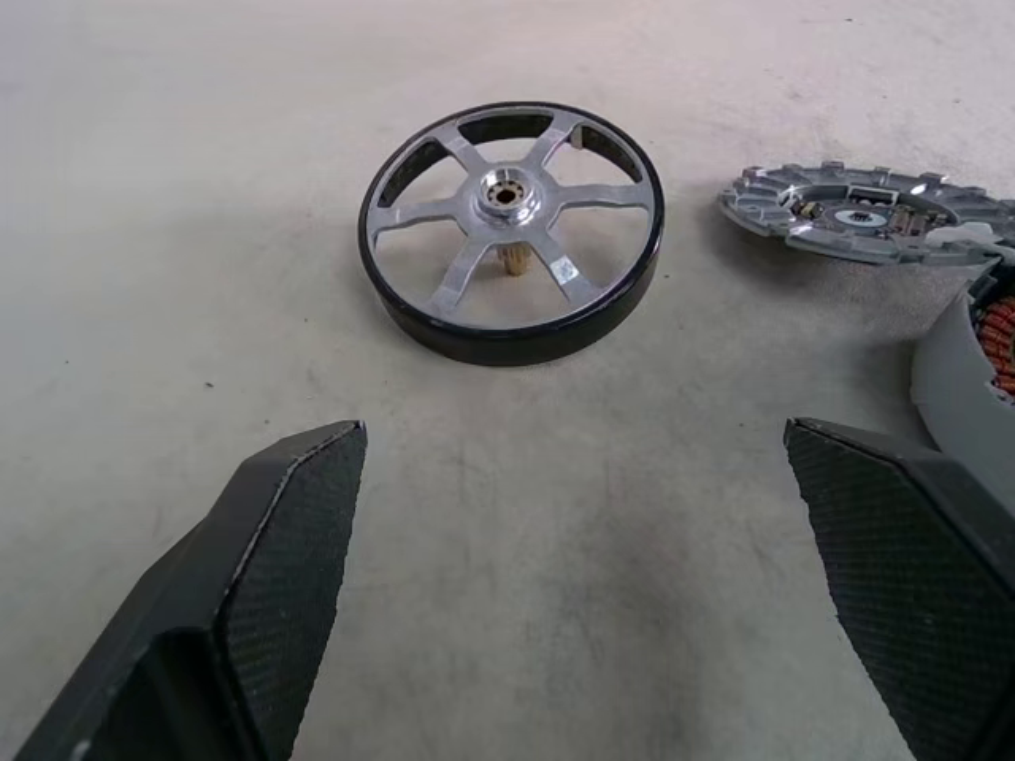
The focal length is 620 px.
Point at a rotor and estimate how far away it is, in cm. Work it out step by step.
Pixel: (509, 232)
Edge pixels: (357, 234), (660, 234)
Apparent size = 660 - 357 = 303 px
Real size ≈ 7.4 cm
Distance from the camera = focal length * real size / apparent size = 620 * 7.4 / 303 = 15.1 cm
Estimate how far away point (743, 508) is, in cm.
13.2
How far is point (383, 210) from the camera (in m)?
0.16
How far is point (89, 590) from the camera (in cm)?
11.7
